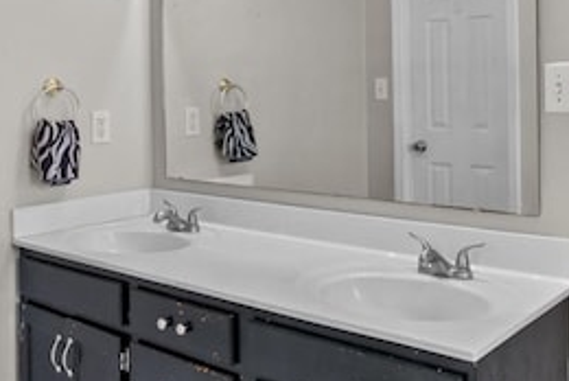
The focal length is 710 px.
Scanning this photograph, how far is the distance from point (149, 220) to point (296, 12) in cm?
98

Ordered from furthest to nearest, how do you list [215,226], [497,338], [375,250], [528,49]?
[215,226] > [375,250] > [528,49] > [497,338]

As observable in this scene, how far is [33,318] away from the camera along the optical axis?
94.7 inches

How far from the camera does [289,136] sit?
236 centimetres

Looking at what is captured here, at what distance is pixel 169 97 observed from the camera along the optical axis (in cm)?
271

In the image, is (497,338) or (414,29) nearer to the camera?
(497,338)

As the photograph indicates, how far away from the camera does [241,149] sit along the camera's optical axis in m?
2.50

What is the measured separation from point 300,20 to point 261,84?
269 mm

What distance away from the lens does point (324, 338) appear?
1.58m

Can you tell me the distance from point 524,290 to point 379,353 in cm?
45

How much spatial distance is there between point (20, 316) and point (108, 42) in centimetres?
100

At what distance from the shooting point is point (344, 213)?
2.22 m

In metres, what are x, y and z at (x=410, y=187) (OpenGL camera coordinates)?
(0.37, 0.01, -2.05)

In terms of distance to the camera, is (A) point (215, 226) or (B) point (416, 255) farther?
(A) point (215, 226)

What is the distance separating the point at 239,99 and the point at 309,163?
1.25 feet

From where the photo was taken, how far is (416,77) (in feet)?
6.62

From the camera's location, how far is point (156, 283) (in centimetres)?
195

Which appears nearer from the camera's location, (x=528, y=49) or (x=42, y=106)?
(x=528, y=49)

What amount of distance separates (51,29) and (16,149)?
427mm

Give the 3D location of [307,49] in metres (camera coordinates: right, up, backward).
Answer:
(0.08, 0.46, -2.28)

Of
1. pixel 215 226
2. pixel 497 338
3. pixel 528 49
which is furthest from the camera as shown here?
pixel 215 226

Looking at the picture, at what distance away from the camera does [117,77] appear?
267 centimetres

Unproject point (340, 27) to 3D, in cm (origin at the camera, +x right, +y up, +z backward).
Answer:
(18, 51, -217)
